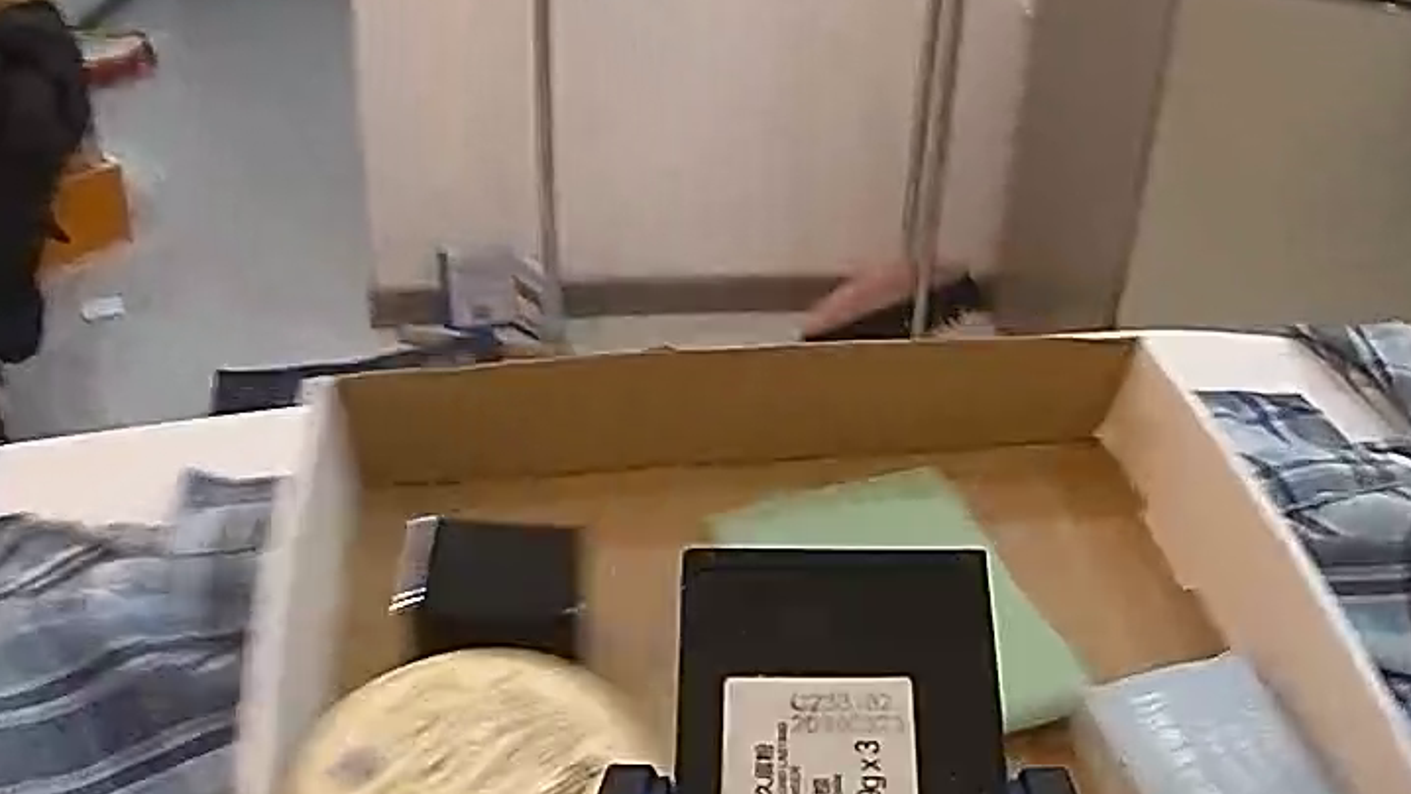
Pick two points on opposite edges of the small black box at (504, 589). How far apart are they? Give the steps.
Physical size ≈ 3.9 cm
Endpoints: (412, 587), (581, 591)
Size in pixels = √((581 - 412)² + (591 - 587)²) = 169 px
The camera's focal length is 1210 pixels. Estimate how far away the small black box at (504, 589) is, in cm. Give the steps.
Depth = focal length × physical size / size in pixels = 1210 × 3.9 / 169 = 27.9 cm
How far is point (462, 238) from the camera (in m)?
1.671
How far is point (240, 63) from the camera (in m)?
2.637
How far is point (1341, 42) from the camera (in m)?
1.177
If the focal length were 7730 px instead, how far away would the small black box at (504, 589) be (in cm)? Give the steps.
Depth = focal length × physical size / size in pixels = 7730 × 3.9 / 169 = 178.4 cm
